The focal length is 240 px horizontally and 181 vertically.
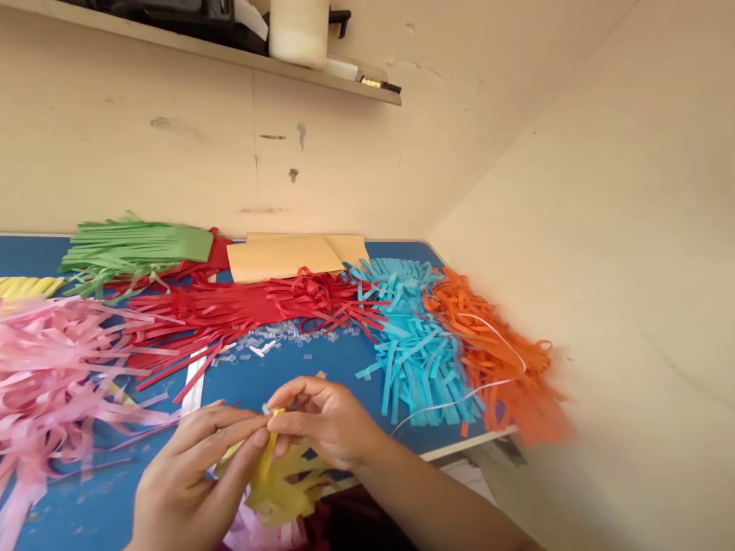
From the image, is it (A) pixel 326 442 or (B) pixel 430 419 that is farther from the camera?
(B) pixel 430 419

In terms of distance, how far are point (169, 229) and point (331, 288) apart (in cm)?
37.4

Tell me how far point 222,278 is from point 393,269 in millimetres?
394

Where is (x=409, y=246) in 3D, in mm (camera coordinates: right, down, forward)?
(128, -120, 762)

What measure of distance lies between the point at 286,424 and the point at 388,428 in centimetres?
22.9

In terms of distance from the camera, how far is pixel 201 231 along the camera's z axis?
51.4 centimetres

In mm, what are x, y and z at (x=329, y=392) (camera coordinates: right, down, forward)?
(-39, 159, 244)

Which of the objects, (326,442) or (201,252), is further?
(201,252)

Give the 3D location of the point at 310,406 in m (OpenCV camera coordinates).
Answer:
(-0.060, 0.182, 0.249)

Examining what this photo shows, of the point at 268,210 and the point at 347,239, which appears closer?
the point at 268,210

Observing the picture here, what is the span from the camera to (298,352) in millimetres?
404

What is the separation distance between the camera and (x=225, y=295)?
17.01 inches

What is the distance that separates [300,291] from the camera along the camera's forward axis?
0.470 metres

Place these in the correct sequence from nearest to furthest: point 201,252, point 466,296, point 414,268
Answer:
1. point 201,252
2. point 466,296
3. point 414,268

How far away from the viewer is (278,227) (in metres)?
0.584

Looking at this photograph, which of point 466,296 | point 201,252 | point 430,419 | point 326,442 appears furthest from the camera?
point 466,296

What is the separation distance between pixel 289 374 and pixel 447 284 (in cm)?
43.1

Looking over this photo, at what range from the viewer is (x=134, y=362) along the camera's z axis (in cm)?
32.0

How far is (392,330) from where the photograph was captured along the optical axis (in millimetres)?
479

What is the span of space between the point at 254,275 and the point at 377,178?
38.0 cm

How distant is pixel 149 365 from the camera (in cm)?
32.3

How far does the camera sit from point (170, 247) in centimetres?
44.8

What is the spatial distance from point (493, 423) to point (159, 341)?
56.0 cm
